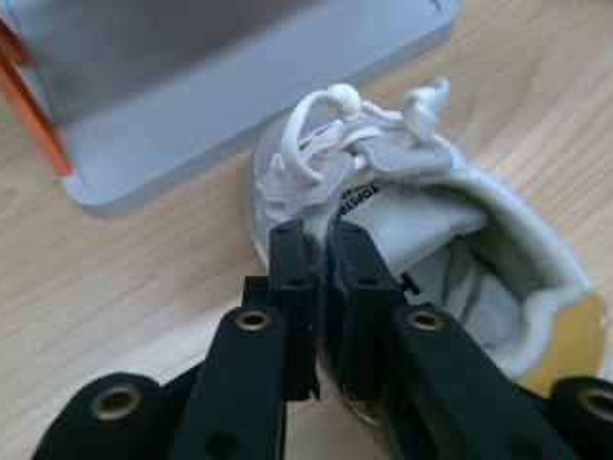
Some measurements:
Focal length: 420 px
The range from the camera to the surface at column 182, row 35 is 26 cm.
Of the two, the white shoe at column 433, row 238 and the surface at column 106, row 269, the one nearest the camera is the white shoe at column 433, row 238.
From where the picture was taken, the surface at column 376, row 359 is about 8 cm away.
